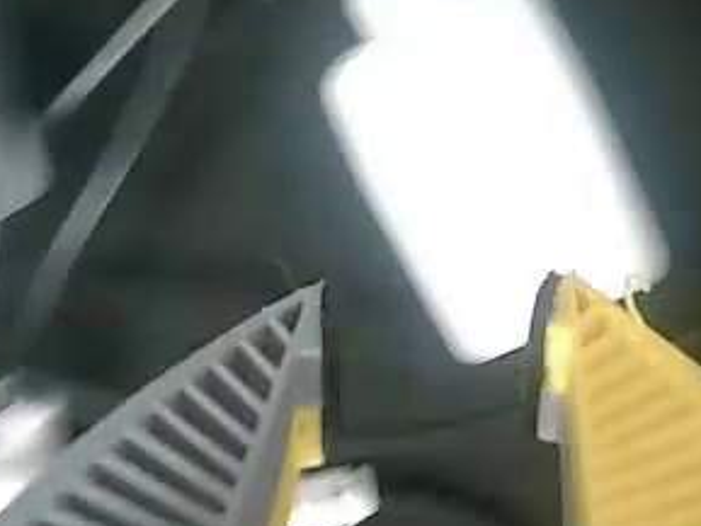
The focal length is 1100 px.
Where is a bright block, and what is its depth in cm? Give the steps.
Pixel: (488, 161)
Edge pixels: (370, 204), (597, 90)
Size in the image = √((597 − 370)² + (204 − 90)²) = 254 px
Actual size ≈ 3.9 cm
Distance = focal length × actual size ÷ size in the image = 1100 × 3.9 ÷ 254 = 16.9 cm
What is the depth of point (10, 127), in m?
0.166
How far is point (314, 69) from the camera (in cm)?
16.3
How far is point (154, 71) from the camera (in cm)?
16.3
